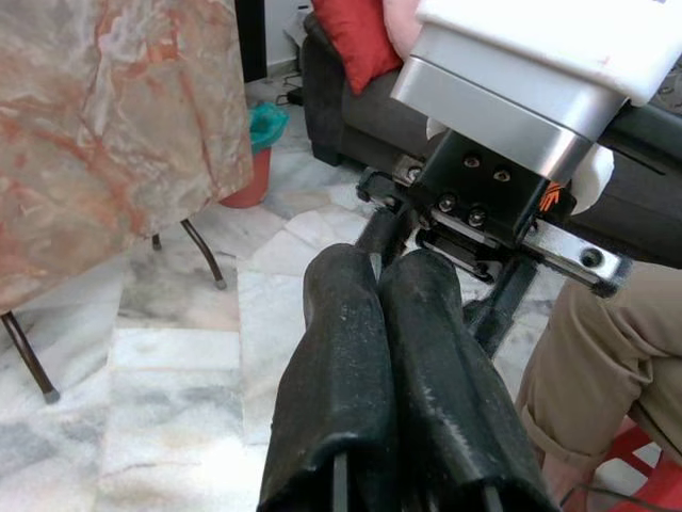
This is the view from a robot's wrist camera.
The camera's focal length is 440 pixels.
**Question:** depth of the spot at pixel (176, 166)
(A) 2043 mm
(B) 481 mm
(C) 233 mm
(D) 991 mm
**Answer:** (D)

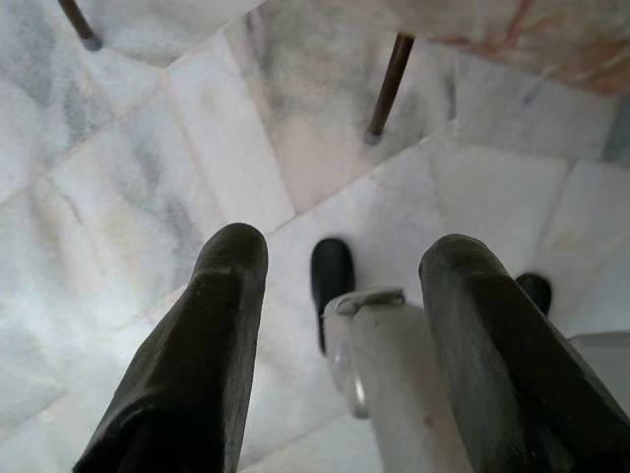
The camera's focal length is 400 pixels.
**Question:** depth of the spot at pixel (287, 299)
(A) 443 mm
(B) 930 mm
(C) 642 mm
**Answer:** (C)

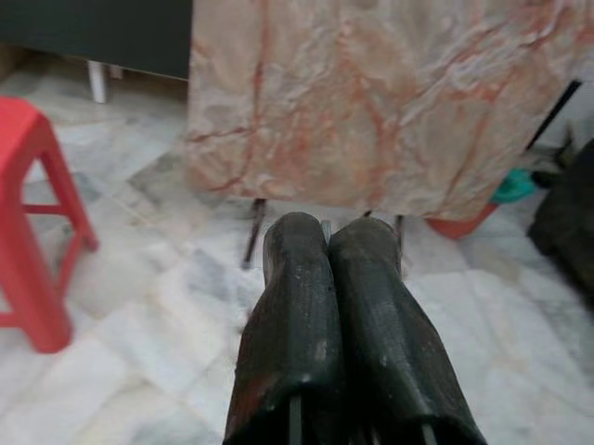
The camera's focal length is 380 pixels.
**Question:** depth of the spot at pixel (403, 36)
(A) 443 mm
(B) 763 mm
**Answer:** (B)

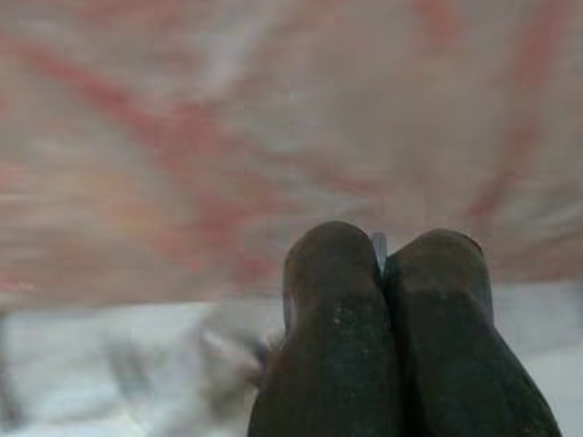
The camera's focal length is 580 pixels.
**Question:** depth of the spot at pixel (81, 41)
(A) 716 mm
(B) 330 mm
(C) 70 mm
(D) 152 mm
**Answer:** (B)

